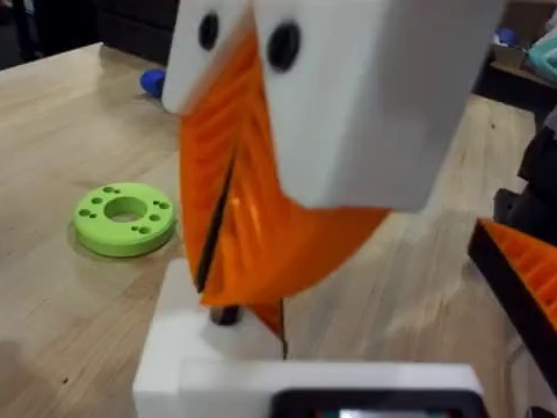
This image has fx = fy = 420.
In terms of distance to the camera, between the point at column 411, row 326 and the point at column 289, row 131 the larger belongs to the point at column 411, row 326.
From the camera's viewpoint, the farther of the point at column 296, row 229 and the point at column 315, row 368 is the point at column 296, row 229.
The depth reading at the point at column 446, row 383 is 80 millimetres.
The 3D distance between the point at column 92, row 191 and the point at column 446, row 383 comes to 387 millimetres.
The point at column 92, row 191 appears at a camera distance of 402 millimetres.
